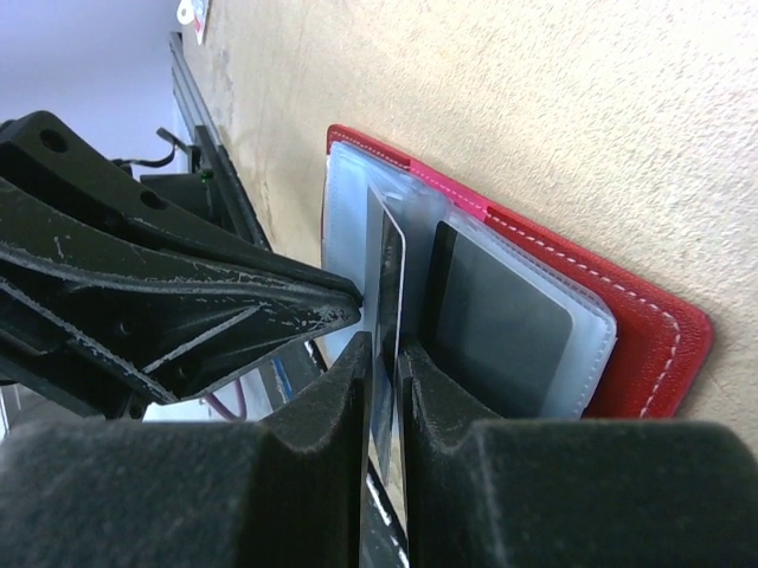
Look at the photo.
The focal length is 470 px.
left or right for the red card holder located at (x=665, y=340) Right.
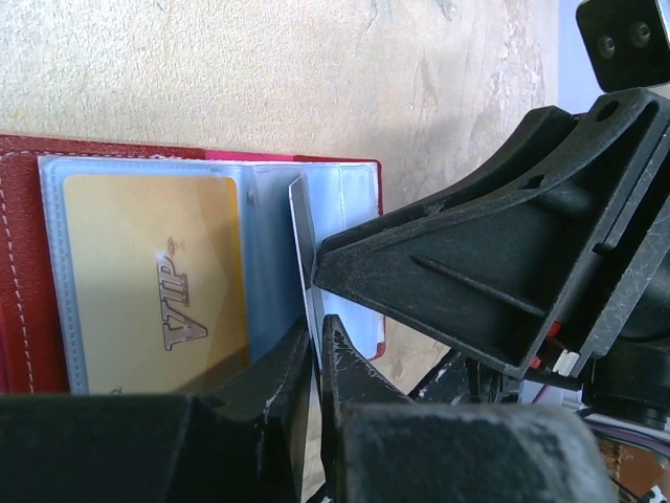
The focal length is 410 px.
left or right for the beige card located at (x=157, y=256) Left.
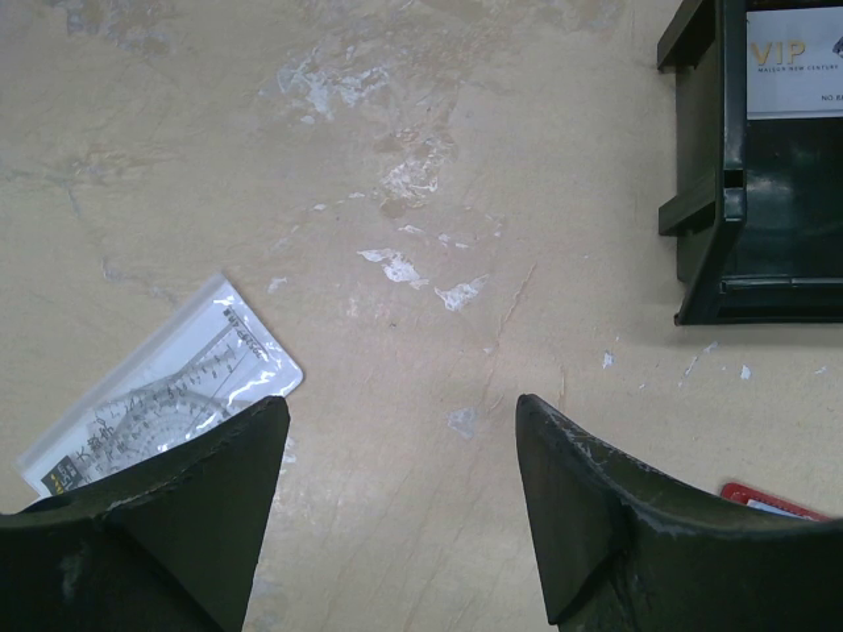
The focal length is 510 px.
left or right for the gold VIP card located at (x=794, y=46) Right.
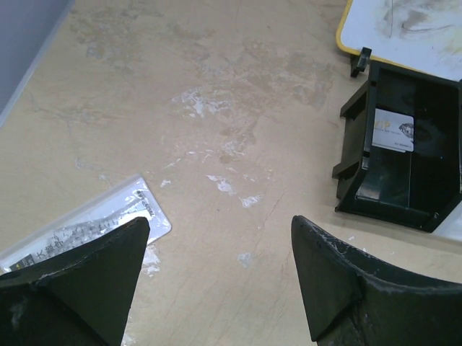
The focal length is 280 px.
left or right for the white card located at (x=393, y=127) Right.
